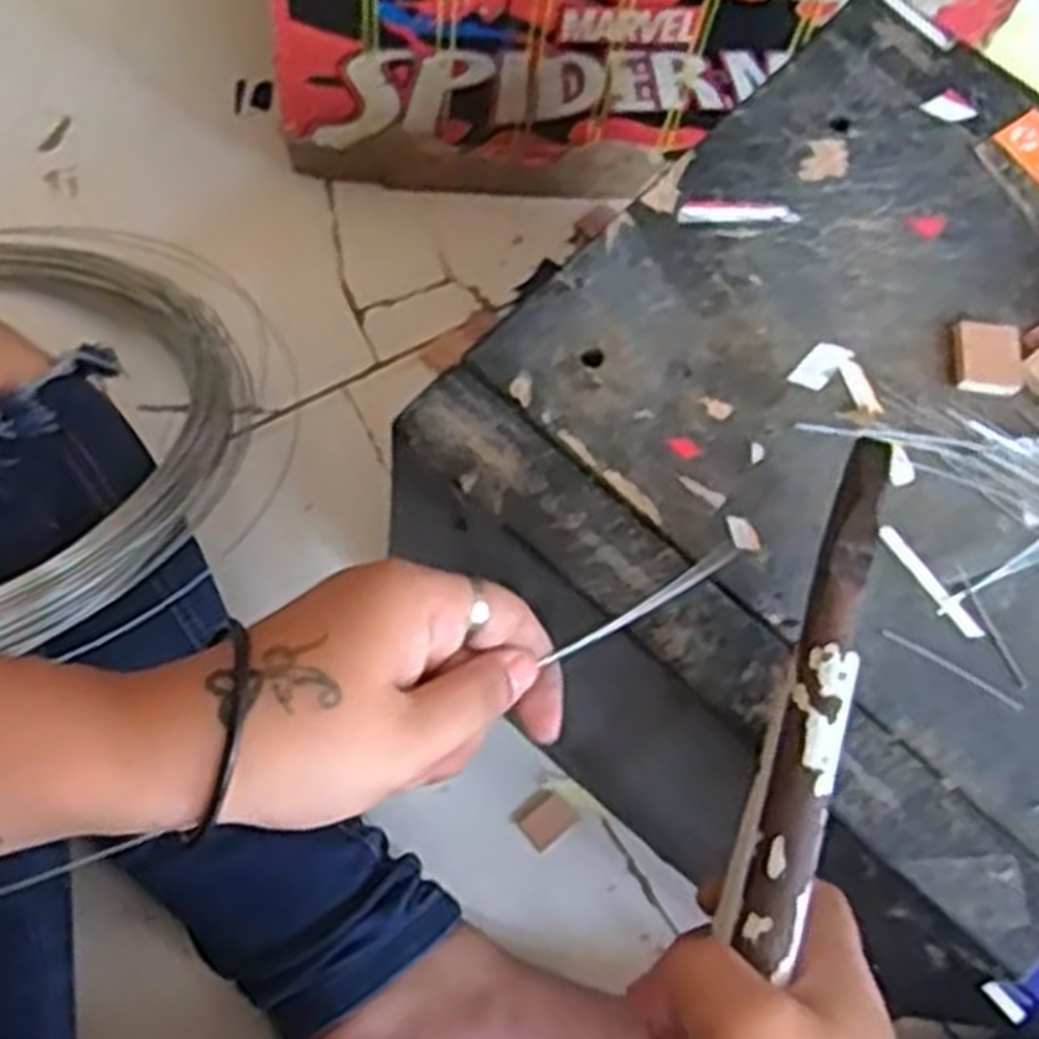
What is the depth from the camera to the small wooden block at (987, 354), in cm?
39.7
